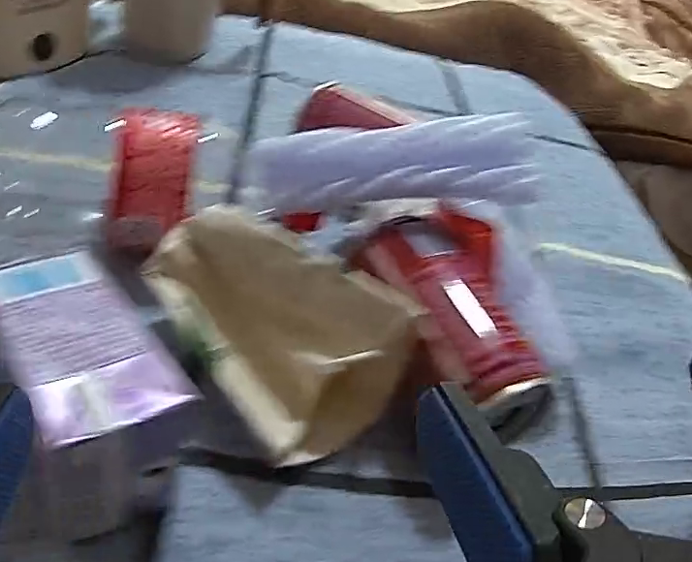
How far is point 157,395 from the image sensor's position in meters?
0.135

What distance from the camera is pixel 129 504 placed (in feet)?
0.472

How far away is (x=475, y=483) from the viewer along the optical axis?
95 mm

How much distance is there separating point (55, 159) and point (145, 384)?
19.1 centimetres

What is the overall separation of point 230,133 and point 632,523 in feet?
0.947

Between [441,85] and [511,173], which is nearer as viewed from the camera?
[511,173]

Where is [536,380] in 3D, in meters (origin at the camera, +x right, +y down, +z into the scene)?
(0.063, 0.032, 0.186)

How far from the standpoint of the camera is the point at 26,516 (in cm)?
14.6

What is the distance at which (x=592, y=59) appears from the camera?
0.711 m

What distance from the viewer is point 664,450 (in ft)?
0.769

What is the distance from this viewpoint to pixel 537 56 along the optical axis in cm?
68.6

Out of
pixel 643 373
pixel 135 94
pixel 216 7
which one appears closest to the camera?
pixel 643 373

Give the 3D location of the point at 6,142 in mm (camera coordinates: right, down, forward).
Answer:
(-179, -73, 274)

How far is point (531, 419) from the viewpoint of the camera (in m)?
0.226

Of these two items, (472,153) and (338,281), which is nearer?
(338,281)

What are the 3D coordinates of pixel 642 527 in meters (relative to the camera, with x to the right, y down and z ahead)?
(0.120, 0.096, 0.200)

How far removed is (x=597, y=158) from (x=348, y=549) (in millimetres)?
395

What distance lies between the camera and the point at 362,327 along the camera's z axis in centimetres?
19.1

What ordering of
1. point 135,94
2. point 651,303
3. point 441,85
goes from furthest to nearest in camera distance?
1. point 441,85
2. point 135,94
3. point 651,303

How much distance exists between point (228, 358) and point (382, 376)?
0.051 meters

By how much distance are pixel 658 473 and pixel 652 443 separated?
1.6 centimetres

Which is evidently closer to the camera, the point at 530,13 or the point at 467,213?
the point at 467,213

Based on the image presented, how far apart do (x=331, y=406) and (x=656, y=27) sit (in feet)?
5.941
